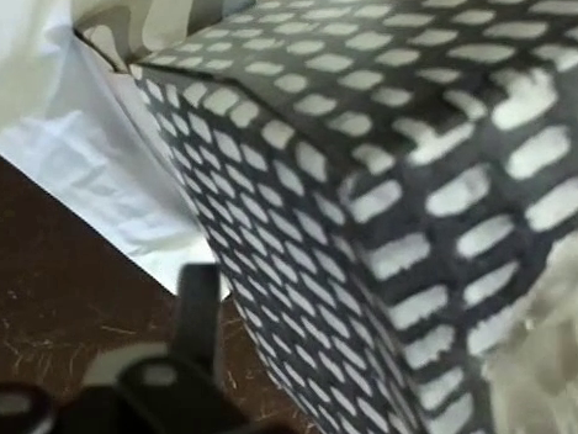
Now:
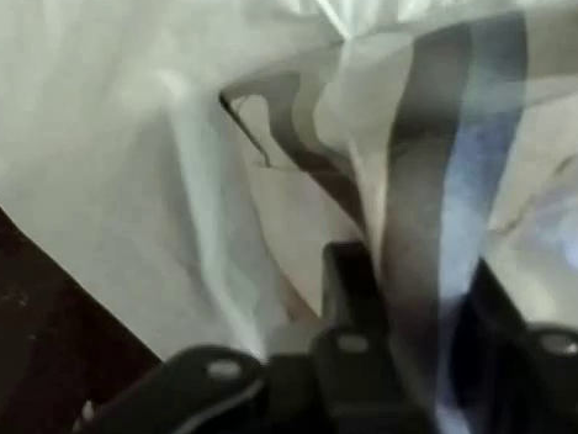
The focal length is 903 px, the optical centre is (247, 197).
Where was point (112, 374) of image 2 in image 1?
[61, 242]
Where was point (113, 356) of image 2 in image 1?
[60, 229]
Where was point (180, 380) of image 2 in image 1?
on the gripper
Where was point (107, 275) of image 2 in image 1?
[48, 168]
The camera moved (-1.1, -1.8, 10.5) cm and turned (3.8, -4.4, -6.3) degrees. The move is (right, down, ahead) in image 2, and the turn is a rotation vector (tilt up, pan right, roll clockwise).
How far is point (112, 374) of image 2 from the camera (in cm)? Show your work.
Match in image 1: (61, 242)
Lens distortion: small
With the camera's turn undone = (61, 242) rotated by (-3.8, 4.4, 6.3) degrees = (124, 284)
Disparity in y = 284 - 374 = -90 px
Pixels from centre = 284 - 197 = 87 px
Depth = (focal length * move down - pixels from centre * move ahead) / disparity = (903 * (-1.8) - 87 * 10.5) / (-90) = (-1625.4 - 913.5) / (-90) = -2538.9 / (-90) = 28.2 cm
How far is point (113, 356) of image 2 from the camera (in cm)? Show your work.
Match in image 1: (60, 229)
Lens distortion: small
With the camera's turn undone = (60, 229) rotated by (-3.8, 4.4, 6.3) degrees = (125, 272)
Disparity in y = 272 - 356 = -84 px
Pixels from centre = 272 - 197 = 75 px
Depth = (focal length * move down - pixels from centre * move ahead) / disparity = (903 * (-1.8) - 75 * 10.5) / (-84) = (-1625.4 - 787.5) / (-84) = -2412.9 / (-84) = 28.7 cm
